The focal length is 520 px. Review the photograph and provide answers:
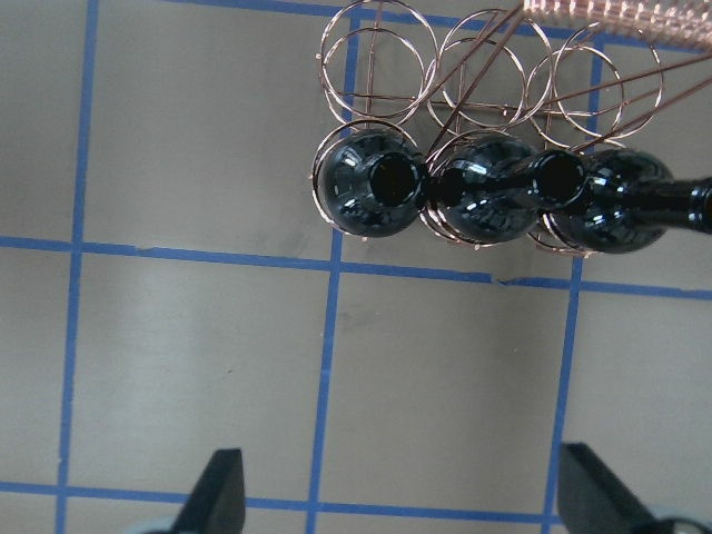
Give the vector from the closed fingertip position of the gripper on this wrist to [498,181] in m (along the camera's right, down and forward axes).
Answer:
(0.068, -0.106, 0.135)

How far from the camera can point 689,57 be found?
1.653ft

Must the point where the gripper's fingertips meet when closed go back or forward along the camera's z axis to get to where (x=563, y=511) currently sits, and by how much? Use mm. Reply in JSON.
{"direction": "back", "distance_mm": 19}

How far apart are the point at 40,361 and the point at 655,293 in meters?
0.602

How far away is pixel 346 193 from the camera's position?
324 mm

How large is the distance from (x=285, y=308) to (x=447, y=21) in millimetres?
314

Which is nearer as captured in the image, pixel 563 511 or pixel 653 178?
pixel 563 511

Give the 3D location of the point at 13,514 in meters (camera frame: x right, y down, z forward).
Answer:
(-0.336, 0.242, 0.500)

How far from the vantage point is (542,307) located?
509 millimetres

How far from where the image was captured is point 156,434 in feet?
1.645

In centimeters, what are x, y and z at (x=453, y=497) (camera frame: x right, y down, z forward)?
(9.5, 23.1, 51.7)

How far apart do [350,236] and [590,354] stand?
0.265m

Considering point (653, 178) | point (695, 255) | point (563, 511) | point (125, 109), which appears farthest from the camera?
point (695, 255)

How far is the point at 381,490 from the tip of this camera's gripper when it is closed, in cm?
39.0

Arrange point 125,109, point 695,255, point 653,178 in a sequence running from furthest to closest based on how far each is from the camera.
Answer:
point 695,255, point 125,109, point 653,178

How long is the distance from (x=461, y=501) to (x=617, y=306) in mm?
249

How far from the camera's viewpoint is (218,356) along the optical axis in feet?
1.637

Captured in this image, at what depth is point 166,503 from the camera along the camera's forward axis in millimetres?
506

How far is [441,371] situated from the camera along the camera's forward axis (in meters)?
0.509

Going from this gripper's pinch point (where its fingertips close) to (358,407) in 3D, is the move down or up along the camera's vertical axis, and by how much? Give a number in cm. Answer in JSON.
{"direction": "down", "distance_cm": 8.0}

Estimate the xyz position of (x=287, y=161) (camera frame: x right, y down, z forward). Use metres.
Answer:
(-0.067, -0.100, 0.490)

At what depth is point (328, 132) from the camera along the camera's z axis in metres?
0.490

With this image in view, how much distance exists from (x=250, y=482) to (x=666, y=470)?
1.379 ft

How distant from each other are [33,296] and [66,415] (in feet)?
0.388

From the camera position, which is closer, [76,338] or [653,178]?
[653,178]

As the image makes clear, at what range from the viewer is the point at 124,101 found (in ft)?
1.577

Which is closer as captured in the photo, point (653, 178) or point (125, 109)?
point (653, 178)
